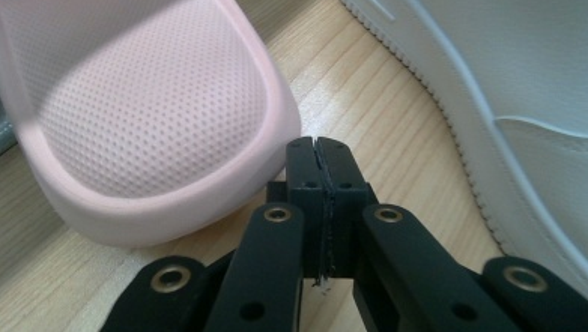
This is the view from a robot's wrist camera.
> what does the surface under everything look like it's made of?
It looks like light wood or a wood-grain laminate.
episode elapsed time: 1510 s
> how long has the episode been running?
It's been running for 1510 s.
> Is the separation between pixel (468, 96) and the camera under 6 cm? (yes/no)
No
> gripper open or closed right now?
The gripper is closed, with its fingertips together.
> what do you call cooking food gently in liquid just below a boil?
Simmering
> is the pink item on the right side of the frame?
No, it's on the left.
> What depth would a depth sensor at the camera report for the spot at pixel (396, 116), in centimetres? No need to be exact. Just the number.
16
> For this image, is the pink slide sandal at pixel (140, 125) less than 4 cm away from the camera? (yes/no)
No
